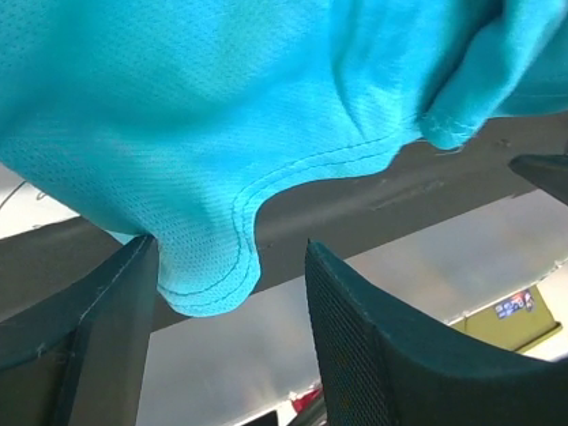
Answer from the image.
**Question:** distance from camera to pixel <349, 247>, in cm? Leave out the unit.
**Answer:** 31.5

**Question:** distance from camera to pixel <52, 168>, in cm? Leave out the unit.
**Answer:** 12.4

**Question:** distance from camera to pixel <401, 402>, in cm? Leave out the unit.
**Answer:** 6.5

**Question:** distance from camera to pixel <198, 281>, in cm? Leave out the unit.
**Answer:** 16.7

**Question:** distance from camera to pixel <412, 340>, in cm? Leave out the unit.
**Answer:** 8.1

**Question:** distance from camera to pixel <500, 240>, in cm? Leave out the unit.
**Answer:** 50.2

